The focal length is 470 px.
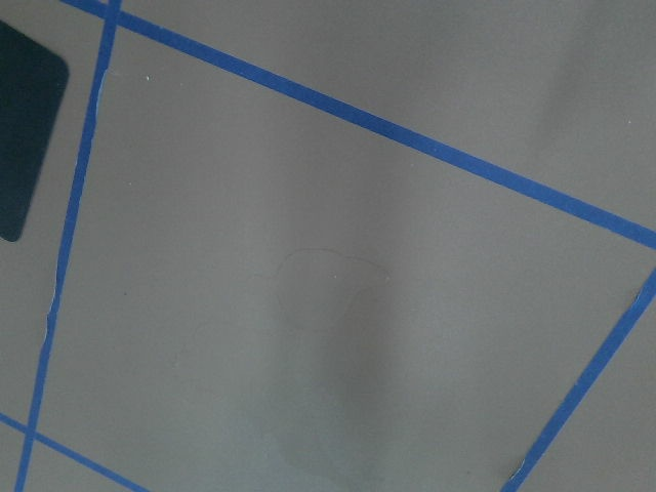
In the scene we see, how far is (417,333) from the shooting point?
1.134 ft

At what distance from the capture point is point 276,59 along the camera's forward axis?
1.022 feet

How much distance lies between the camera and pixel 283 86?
1.034ft

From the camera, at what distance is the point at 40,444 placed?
0.467 m

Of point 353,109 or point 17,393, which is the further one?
point 17,393

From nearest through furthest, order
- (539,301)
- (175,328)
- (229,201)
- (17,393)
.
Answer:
(539,301), (229,201), (175,328), (17,393)

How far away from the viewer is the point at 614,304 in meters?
0.309

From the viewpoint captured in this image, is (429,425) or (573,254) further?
(429,425)

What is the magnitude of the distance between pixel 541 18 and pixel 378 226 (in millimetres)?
157

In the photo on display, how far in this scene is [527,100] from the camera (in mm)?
286

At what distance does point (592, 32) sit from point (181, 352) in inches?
14.51

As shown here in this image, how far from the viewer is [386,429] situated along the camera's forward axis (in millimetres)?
375

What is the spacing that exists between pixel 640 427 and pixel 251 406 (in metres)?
0.291

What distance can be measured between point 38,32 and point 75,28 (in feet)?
0.103

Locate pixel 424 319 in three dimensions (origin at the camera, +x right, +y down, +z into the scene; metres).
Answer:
(0.070, 0.054, 0.341)

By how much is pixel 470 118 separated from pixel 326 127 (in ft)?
0.305

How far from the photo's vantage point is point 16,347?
1.430 feet

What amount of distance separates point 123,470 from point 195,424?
0.343 feet

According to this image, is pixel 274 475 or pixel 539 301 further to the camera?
pixel 274 475

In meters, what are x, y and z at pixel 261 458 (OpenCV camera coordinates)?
(-0.057, 0.186, 0.410)

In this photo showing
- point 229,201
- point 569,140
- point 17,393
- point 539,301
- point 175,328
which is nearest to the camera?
point 569,140

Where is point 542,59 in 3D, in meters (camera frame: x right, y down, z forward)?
(0.126, -0.109, 0.278)

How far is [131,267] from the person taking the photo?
1.257 feet
